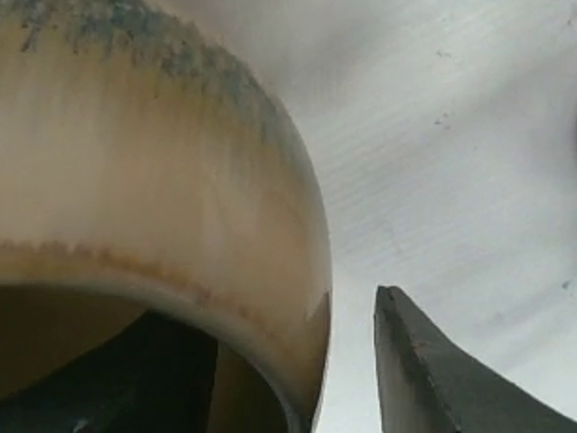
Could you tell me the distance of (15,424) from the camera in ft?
0.265

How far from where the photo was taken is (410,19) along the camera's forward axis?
0.164 m

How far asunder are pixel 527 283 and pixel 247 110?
0.146 m

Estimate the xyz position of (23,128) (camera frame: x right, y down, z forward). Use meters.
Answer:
(-0.032, -0.011, 0.091)

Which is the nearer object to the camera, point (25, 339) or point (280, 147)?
point (280, 147)

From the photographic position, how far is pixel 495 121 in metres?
0.186

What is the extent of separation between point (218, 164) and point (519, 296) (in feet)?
0.526

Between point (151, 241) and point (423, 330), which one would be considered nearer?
point (151, 241)

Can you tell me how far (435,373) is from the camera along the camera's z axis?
9.5 centimetres

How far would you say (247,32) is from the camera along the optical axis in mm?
161

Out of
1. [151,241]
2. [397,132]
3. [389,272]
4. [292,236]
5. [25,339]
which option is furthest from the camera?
[389,272]

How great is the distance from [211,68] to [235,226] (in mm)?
29

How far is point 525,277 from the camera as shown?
9.03 inches

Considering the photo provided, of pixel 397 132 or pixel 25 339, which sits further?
pixel 397 132

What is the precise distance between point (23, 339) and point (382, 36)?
10.3 cm

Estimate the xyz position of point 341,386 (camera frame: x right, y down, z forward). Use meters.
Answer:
(0.018, 0.058, 0.254)

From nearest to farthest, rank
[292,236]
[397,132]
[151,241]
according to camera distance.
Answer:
[151,241] < [292,236] < [397,132]

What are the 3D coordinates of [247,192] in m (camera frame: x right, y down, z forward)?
(-0.006, -0.003, 0.103)

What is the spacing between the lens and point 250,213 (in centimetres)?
10.3

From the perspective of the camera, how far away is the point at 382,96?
177 mm

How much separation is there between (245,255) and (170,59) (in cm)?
3.1

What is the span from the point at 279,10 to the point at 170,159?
7.3 centimetres

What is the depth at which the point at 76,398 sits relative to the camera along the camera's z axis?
0.089 m
